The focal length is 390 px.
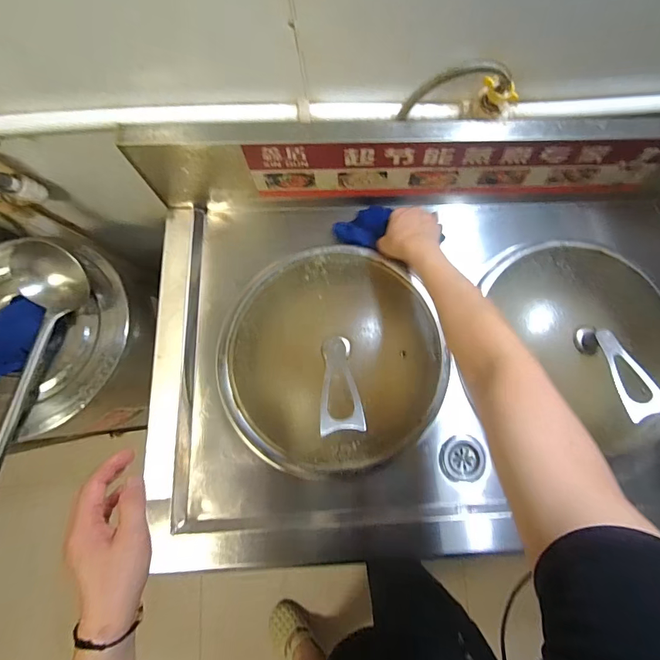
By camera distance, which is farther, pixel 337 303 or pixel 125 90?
pixel 125 90

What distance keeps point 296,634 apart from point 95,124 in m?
1.275

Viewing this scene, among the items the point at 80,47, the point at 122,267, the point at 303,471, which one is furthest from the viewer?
the point at 122,267

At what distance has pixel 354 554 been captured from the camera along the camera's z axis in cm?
86.6

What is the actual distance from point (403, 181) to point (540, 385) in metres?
0.367

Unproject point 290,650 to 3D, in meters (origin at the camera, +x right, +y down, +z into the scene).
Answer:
(-0.091, 0.833, 1.141)

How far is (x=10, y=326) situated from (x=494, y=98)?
76.6 cm

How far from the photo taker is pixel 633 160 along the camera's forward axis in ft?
1.648

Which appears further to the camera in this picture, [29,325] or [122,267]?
[122,267]

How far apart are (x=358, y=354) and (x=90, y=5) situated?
0.653 m

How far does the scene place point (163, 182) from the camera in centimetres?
58.3

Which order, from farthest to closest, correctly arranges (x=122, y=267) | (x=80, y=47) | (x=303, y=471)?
(x=122, y=267), (x=80, y=47), (x=303, y=471)

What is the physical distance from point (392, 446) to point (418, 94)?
45.9 centimetres

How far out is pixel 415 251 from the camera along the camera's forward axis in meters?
0.466

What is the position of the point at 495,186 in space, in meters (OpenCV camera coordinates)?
(0.260, -0.225, 0.570)

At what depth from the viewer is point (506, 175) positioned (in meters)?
0.543

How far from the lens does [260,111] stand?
20.13 inches

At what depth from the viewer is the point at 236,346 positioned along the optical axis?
58.7 centimetres

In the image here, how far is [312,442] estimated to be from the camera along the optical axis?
56.0 cm

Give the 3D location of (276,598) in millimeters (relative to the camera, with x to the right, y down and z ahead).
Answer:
(-140, 754, 1224)

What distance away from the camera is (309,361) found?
1.869 ft

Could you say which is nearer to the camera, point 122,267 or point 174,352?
point 174,352

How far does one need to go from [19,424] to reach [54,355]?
0.107 meters
